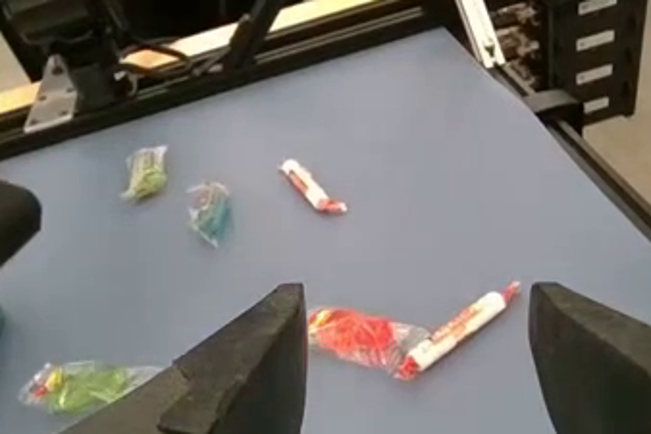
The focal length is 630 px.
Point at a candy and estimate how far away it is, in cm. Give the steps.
Location: (490, 305)
Opposite edges: (395, 375), (519, 285)
Apparent size = sqrt((519 - 395)**2 + (375 - 285)**2) = 153 px
Real size ~ 9.0 cm
Depth = focal length * real size / apparent size = 630 * 9.0 / 153 = 37.1 cm
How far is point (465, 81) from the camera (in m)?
0.562
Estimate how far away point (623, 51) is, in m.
0.718
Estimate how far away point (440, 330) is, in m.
0.344
